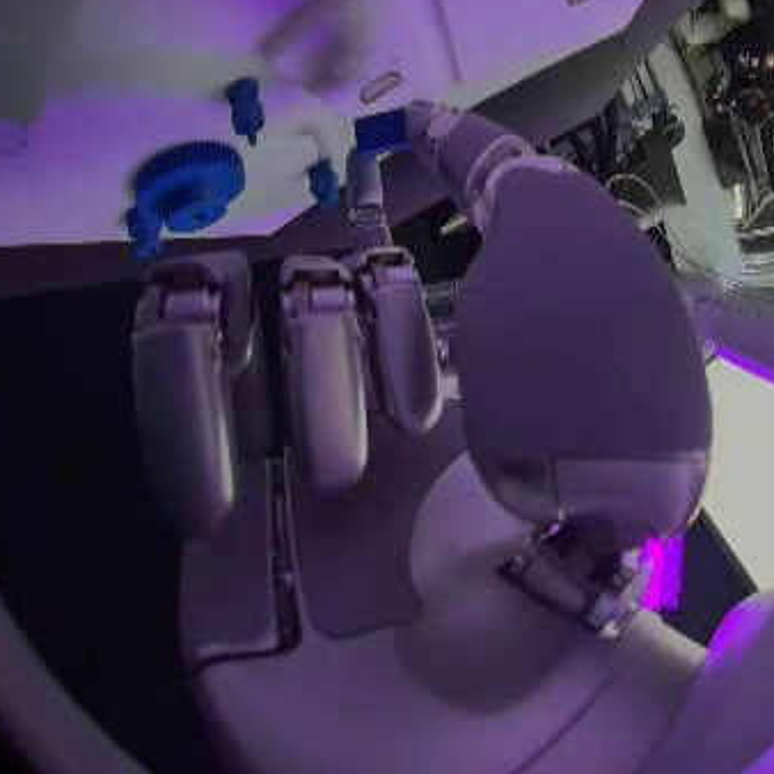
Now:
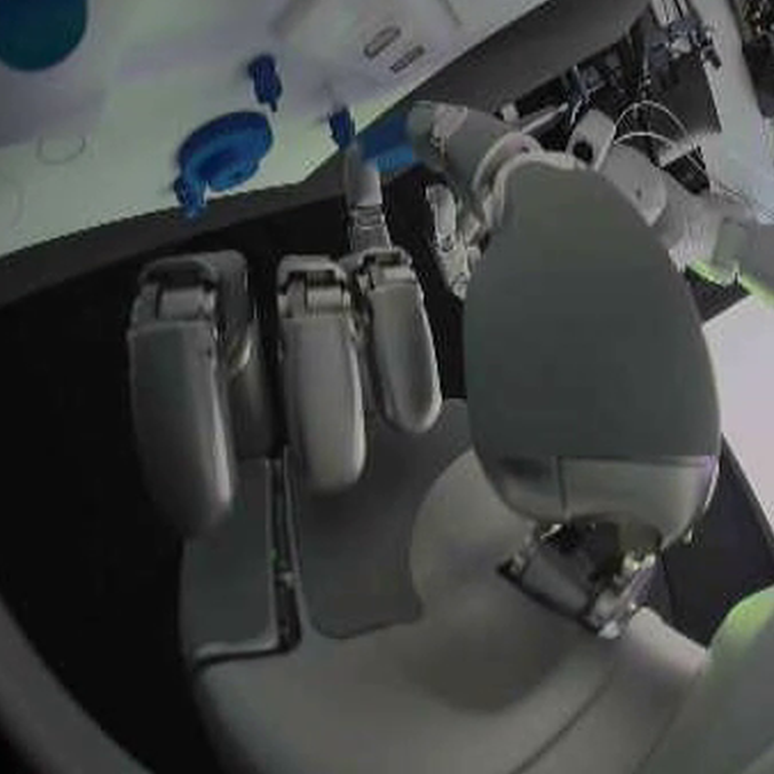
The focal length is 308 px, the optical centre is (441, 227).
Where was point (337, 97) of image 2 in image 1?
[323, 143]
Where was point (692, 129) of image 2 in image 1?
[661, 199]
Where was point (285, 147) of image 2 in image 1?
[257, 193]
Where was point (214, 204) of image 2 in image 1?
[170, 247]
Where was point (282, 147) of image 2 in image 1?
[255, 192]
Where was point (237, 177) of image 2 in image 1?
[200, 219]
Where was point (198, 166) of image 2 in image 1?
[155, 197]
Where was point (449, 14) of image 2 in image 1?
[452, 68]
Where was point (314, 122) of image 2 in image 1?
[293, 169]
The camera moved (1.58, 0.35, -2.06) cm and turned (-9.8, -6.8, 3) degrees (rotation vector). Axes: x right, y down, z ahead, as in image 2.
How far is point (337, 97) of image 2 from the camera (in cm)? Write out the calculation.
Same point in image 1: (323, 143)
Lens distortion: too large to triangulate
Depth by eye ≈ 21.1 cm
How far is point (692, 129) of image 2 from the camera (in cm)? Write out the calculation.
Same point in image 1: (661, 199)
Lens distortion: too large to triangulate
Depth by eye ≈ 104.9 cm
